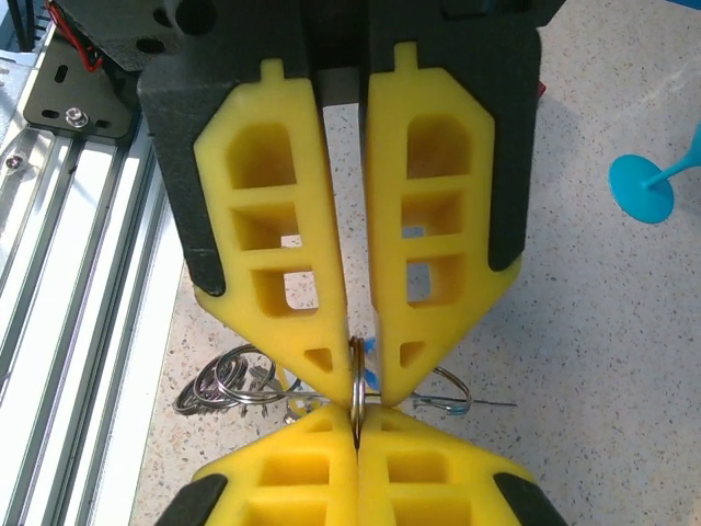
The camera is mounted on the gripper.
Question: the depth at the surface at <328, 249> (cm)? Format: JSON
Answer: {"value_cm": 7.4}

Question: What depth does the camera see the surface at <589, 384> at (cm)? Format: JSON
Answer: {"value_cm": 34.2}

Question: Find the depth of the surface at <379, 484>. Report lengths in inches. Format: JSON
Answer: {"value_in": 2.4}

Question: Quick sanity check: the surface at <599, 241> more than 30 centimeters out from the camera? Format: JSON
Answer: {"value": true}

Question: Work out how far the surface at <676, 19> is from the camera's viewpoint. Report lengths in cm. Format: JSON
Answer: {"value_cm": 52.4}

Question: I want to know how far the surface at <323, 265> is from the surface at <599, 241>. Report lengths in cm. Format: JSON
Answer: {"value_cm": 39.0}

